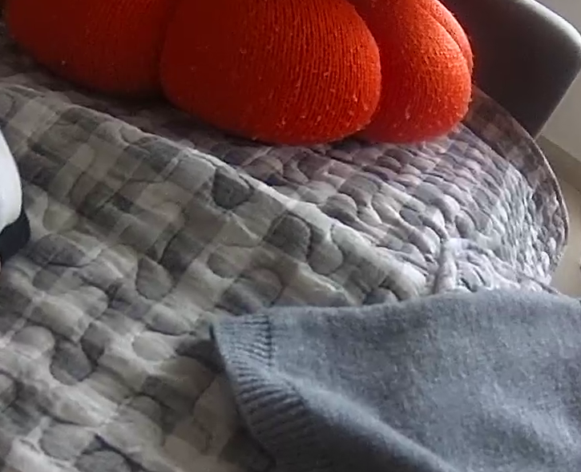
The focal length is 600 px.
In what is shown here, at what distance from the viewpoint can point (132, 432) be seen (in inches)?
6.78

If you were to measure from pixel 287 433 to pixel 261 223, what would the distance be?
96mm

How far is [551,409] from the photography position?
22.2 cm

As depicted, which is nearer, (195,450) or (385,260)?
(195,450)

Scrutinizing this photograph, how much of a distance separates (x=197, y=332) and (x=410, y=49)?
0.248 metres

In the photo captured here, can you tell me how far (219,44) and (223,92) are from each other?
0.087 feet

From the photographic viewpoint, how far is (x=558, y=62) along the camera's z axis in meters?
0.531

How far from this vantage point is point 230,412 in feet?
0.625

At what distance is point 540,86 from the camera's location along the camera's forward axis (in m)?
0.548

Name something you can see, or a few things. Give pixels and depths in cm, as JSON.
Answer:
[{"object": "grey quilted cover", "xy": [107, 312], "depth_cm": 20.5}]

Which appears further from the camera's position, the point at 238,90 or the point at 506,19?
the point at 506,19

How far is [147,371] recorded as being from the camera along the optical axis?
192 millimetres

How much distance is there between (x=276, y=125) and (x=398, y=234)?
8.9 cm

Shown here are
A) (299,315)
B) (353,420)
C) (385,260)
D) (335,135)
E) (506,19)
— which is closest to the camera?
(353,420)

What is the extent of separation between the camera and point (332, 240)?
0.249m

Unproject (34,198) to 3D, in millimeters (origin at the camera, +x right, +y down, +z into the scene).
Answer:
(-103, -19, 229)

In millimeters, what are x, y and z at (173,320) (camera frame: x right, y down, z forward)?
(-42, 30, 213)

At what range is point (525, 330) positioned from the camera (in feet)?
0.811
